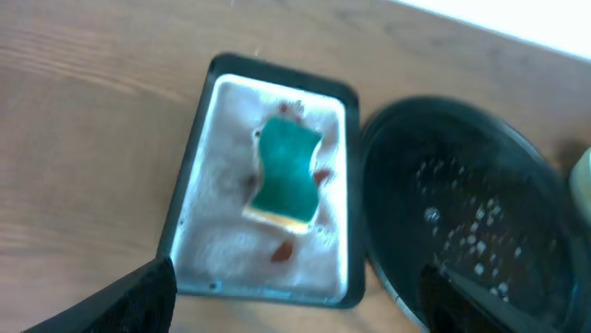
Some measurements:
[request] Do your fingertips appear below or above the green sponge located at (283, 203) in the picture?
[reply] below
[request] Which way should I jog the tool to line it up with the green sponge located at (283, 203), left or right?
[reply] left
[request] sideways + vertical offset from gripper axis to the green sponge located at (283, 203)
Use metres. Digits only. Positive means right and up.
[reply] [-0.013, -0.094]
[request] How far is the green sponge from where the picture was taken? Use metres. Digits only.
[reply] 0.302
